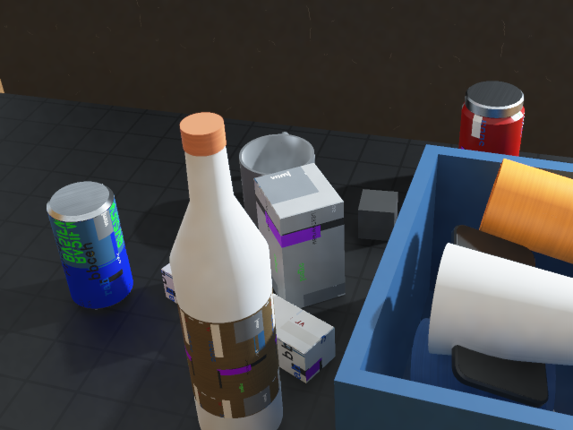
camera to the spot at (362, 245) distance pls
(Unit: inches) Answer in JSON.
Answer: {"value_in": 36.4}
Need to know the nearer one: the cube at pixel (377, 214) or the bottle at pixel (224, 292). Answer in JSON.
Answer: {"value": "bottle"}
How far back from the lens is the spot at (404, 184)? (Unit: inches) Answer in JSON.
Answer: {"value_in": 40.0}
Tell me the distance from the viewpoint to the box at pixel (303, 234). (Unit: inches) Answer in JSON.
Answer: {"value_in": 31.2}
